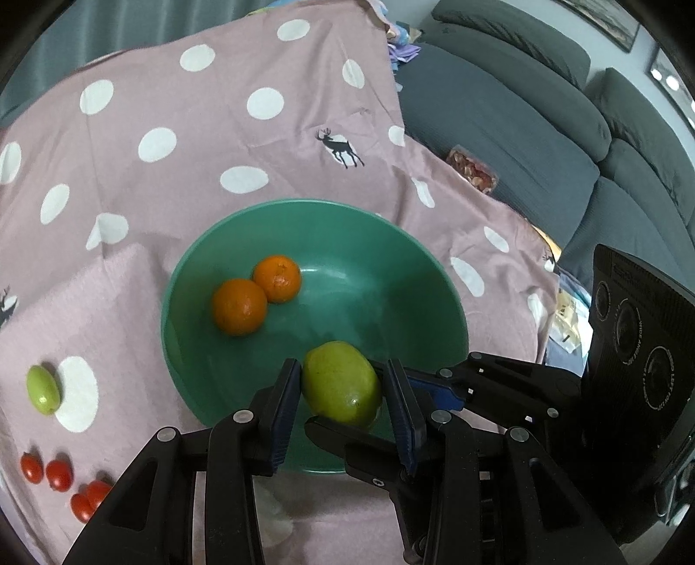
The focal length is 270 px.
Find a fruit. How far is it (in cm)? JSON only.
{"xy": [341, 387], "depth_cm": 10.5}
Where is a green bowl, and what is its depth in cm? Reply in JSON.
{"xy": [375, 291], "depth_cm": 26.1}
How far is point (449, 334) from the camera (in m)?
0.19
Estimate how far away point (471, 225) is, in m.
0.46
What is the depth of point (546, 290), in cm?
40.6
